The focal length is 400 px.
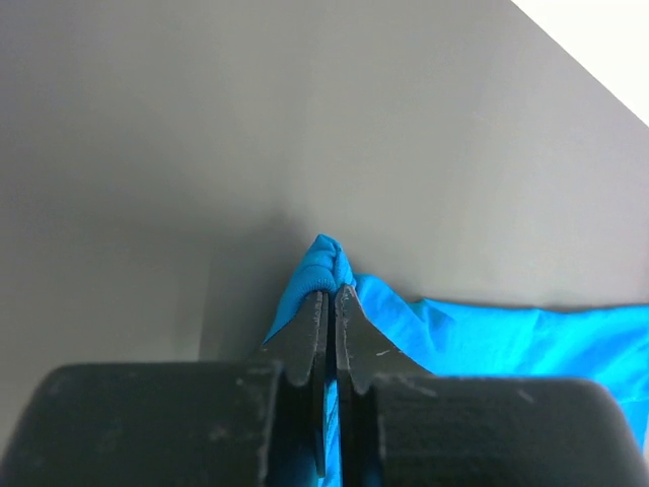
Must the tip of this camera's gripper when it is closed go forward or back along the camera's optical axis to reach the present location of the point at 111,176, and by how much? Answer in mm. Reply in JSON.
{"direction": "back", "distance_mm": 28}

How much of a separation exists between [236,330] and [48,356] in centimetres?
6.0

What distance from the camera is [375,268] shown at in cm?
19.1

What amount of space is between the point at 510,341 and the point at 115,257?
24.4 centimetres

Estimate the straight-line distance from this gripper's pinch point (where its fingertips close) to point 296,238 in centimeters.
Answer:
2.9

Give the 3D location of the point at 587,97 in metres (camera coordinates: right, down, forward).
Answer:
(0.195, -0.111, 0.296)

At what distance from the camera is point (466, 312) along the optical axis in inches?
9.19

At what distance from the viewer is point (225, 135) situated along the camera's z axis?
0.461 ft

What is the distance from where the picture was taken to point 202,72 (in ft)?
0.436

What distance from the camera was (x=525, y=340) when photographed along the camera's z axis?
0.910ft

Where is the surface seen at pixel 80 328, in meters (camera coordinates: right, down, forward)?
(-0.077, 0.026, 0.122)

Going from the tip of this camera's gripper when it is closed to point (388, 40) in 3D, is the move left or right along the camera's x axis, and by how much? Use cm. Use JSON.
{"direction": "right", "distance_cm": 2.6}

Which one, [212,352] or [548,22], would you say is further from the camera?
[548,22]

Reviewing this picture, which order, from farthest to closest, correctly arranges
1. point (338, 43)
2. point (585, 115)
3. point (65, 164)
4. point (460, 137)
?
point (585, 115) → point (460, 137) → point (338, 43) → point (65, 164)

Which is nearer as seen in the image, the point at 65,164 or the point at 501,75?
the point at 65,164

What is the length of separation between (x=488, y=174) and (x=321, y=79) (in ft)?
0.410

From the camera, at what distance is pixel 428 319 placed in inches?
8.46

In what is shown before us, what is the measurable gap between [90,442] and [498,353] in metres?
0.268

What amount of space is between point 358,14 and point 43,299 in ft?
0.516

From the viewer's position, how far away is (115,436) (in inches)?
1.21

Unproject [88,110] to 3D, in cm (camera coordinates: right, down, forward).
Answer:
(-7.1, -4.0, 11.6)

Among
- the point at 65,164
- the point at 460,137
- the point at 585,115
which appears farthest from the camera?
the point at 585,115

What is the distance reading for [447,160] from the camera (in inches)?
8.33

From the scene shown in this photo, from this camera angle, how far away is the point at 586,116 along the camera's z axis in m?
0.299

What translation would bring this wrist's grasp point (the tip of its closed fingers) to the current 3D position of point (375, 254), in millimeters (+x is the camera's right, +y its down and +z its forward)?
(21, -14, 41)

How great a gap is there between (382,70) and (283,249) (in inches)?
3.63

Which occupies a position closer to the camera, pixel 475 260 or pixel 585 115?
pixel 475 260
